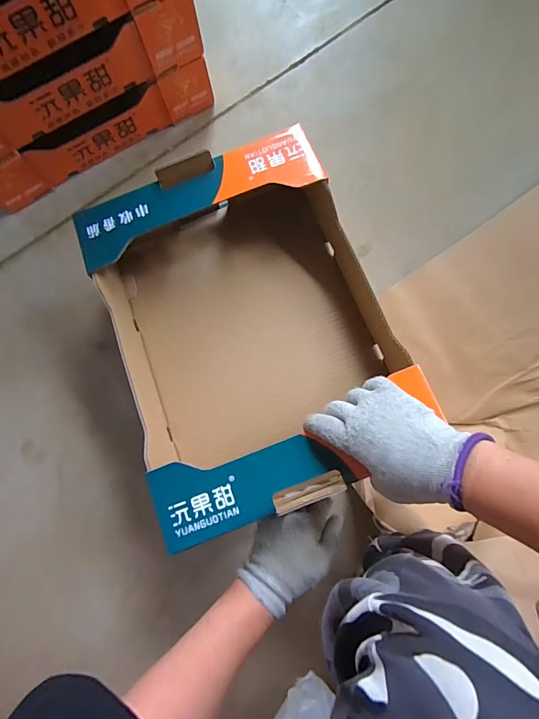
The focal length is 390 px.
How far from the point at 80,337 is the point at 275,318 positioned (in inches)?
13.36

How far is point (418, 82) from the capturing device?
619 mm

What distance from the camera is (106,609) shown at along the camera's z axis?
22.44 inches

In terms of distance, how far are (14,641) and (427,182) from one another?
94.1 cm

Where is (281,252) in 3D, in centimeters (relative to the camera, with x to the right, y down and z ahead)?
(1.5, -14.2, 51.1)

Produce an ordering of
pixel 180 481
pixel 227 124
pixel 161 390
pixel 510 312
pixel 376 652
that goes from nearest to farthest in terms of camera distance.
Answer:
1. pixel 376 652
2. pixel 180 481
3. pixel 161 390
4. pixel 510 312
5. pixel 227 124

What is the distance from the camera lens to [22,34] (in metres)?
0.437

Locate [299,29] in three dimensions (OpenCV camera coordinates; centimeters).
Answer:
(5.2, -56.4, 65.9)

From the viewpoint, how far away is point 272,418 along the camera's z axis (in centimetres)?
47.1

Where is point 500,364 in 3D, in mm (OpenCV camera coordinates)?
(342, 7, 570)

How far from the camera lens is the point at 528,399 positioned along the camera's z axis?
21.93 inches

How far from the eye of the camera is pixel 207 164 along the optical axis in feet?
1.445

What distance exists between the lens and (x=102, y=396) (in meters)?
0.616

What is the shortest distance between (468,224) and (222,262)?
0.394 m

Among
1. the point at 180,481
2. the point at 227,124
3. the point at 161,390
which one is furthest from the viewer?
the point at 227,124

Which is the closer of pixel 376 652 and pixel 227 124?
pixel 376 652

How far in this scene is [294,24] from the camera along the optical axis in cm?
66.2

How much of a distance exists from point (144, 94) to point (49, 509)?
648mm

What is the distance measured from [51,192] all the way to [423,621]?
753mm

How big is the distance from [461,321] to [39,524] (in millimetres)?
721

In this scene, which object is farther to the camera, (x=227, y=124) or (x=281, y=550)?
(x=227, y=124)

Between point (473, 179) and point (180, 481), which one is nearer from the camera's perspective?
point (180, 481)

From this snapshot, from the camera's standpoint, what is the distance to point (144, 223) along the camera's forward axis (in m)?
0.447
